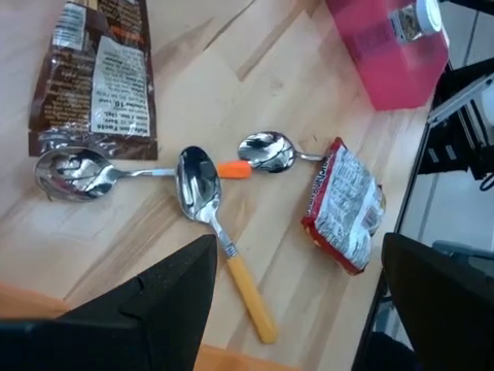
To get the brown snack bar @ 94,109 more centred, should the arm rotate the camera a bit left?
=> yes
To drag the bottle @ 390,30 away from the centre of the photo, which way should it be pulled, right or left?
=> right
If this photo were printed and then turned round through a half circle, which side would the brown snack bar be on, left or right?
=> right
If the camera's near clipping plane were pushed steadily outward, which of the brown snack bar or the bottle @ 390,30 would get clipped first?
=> the brown snack bar
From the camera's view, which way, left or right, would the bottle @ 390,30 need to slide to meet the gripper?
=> left
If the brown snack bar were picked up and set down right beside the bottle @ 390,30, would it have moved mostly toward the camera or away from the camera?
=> away from the camera
